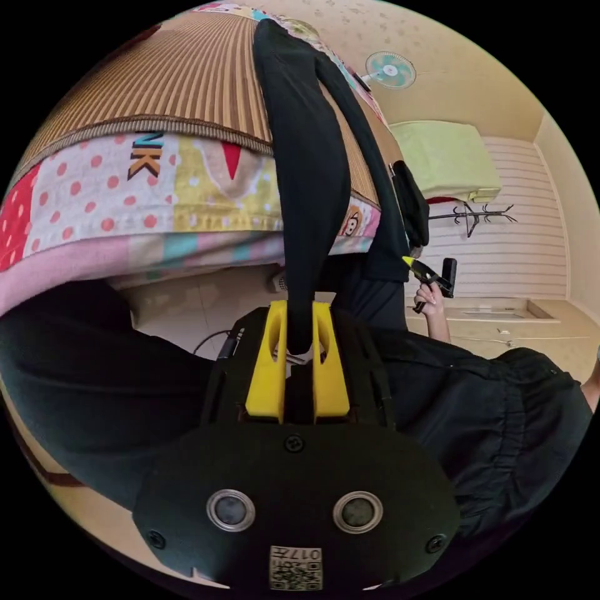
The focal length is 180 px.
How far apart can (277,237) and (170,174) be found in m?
0.13

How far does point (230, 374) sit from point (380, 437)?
6.5 centimetres

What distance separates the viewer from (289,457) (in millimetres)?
42

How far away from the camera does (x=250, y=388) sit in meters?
0.07

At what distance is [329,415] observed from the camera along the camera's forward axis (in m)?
0.06

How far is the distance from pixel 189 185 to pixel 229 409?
0.14 meters

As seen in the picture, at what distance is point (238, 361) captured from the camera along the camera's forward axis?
0.257 feet

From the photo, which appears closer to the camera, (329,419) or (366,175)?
(329,419)

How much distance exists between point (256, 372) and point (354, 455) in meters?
0.05

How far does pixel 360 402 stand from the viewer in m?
0.06

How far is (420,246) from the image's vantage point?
0.69 meters

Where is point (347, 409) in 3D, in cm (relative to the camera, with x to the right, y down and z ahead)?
(1.7, 4.0, 6.1)

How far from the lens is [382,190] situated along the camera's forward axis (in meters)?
0.32

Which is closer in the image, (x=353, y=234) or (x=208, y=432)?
(x=208, y=432)

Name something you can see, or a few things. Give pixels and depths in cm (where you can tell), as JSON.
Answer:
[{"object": "black pants", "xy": [310, 155]}, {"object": "patchwork quilt", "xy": [187, 192], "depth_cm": 9.4}, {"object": "striped brown mat", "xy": [187, 81]}]

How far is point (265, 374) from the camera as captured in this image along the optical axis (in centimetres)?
7.4

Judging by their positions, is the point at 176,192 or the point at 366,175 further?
the point at 366,175

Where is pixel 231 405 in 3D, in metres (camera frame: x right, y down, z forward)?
(-0.029, 0.039, 0.060)
